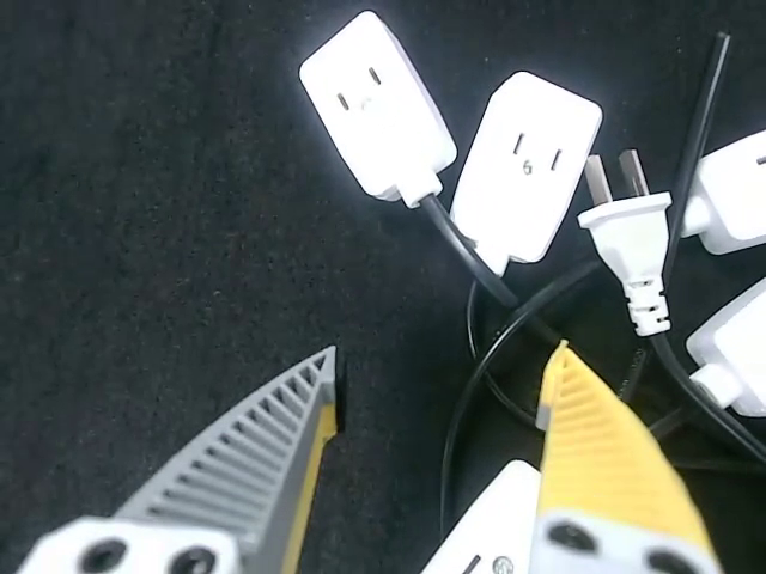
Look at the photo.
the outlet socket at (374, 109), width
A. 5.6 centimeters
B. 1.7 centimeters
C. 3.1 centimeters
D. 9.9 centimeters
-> C.
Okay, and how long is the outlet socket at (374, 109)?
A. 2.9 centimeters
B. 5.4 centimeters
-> B.
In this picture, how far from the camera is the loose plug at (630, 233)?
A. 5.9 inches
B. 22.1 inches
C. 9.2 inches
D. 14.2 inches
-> A.
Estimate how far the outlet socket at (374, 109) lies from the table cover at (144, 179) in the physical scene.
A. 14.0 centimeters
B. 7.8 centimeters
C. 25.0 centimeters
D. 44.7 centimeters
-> B.
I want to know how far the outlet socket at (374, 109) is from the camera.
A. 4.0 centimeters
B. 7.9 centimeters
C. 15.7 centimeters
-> C.
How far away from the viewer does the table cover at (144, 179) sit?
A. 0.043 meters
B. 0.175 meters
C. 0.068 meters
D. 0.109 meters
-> B.
